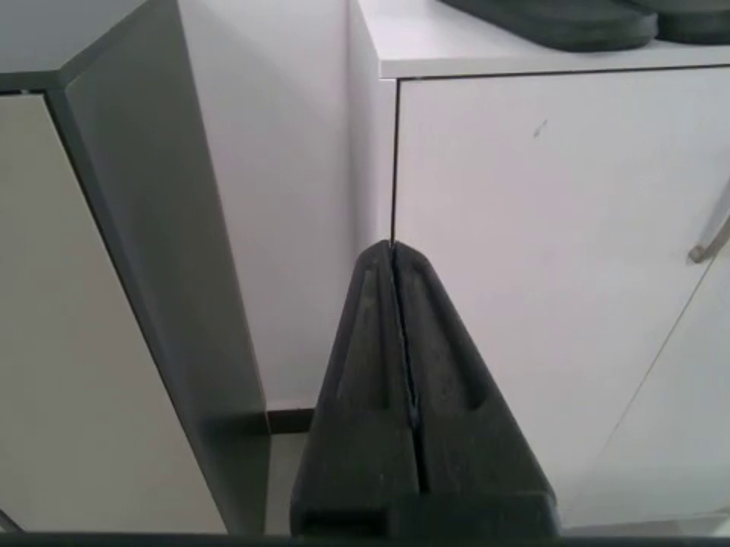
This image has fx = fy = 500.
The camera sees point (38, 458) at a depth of 373 millimetres.
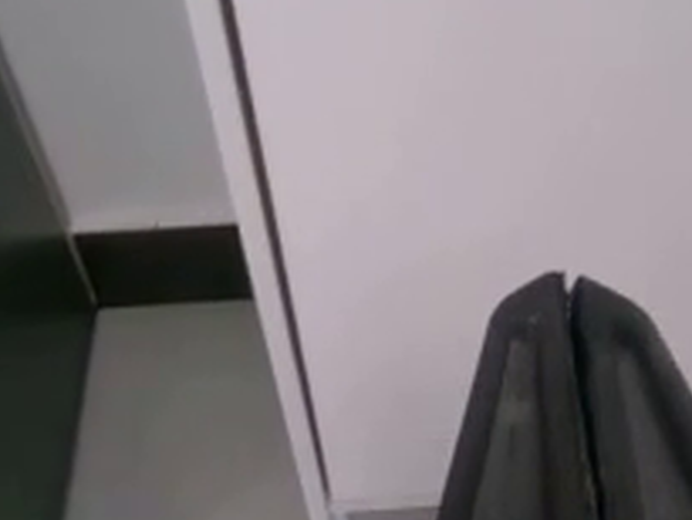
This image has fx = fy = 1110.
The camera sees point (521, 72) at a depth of 265 millimetres.
